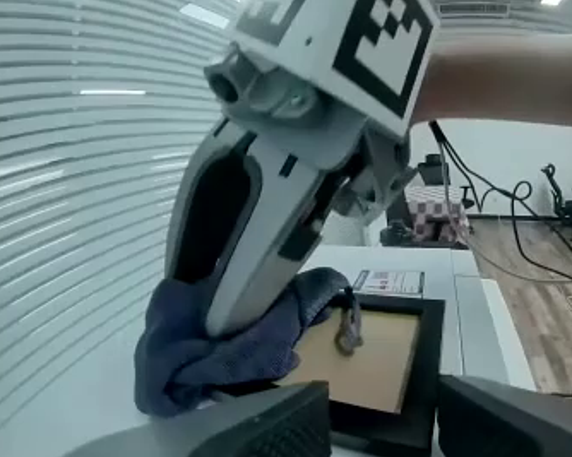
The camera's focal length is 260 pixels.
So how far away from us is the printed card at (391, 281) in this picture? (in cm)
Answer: 23.8 centimeters
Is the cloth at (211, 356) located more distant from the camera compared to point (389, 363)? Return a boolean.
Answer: True
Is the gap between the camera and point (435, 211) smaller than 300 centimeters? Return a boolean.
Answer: True
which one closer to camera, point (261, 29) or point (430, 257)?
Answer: Point (261, 29)
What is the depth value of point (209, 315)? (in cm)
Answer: 14.7 centimeters
